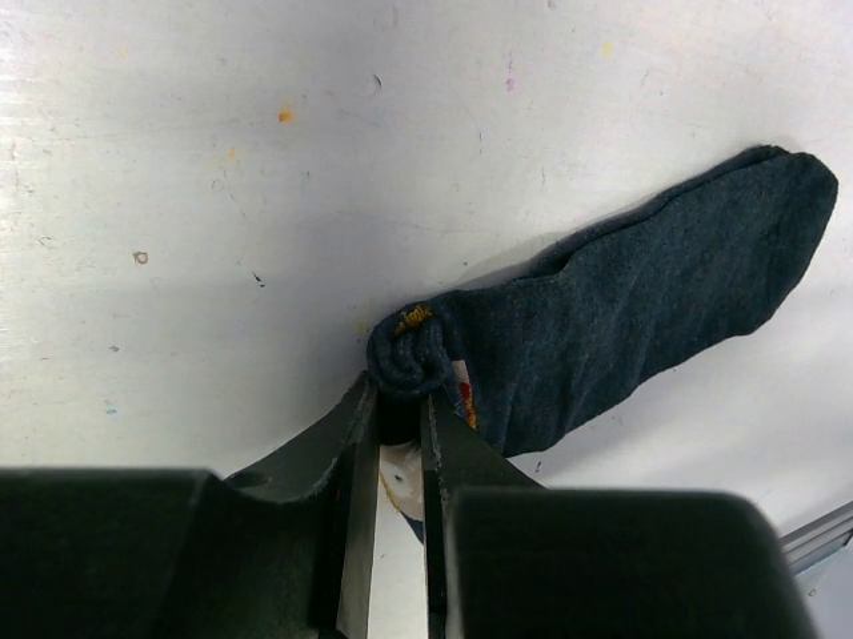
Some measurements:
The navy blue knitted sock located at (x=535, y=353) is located 4.5 centimetres from the end effector's fingertips.
